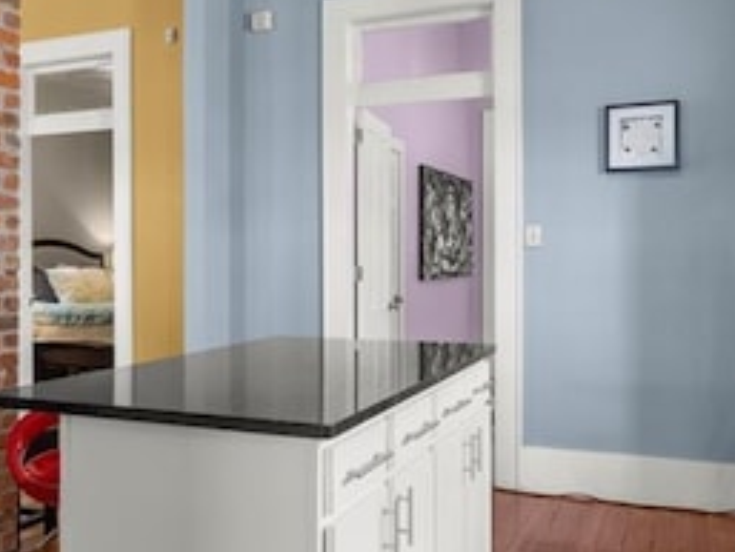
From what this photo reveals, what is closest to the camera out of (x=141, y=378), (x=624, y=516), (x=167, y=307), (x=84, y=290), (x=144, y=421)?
(x=144, y=421)

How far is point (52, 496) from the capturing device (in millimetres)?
2331

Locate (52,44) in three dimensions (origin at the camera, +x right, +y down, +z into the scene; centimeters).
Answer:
(-200, -147, 540)

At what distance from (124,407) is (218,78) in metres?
3.42

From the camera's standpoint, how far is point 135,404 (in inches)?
69.2

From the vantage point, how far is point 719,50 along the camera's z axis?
4238mm

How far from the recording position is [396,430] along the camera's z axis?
2039 millimetres

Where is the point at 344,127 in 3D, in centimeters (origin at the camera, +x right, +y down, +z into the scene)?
(-14, -80, 481)

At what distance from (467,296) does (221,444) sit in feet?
18.8

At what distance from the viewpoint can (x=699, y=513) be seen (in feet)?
13.9

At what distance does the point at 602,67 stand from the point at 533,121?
39 centimetres

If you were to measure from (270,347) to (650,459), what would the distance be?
227cm

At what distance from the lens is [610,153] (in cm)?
435

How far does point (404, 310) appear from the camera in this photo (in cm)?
572

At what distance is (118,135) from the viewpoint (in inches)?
209

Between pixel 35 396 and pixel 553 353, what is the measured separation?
3.05m

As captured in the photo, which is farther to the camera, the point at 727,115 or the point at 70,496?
the point at 727,115

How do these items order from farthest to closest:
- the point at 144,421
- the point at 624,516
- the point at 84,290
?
the point at 84,290
the point at 624,516
the point at 144,421

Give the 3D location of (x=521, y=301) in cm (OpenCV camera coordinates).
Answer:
(72, 12, 450)

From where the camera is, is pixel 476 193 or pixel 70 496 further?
pixel 476 193

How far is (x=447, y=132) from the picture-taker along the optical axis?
23.0 ft

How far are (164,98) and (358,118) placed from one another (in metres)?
1.21

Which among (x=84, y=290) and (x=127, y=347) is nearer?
(x=127, y=347)
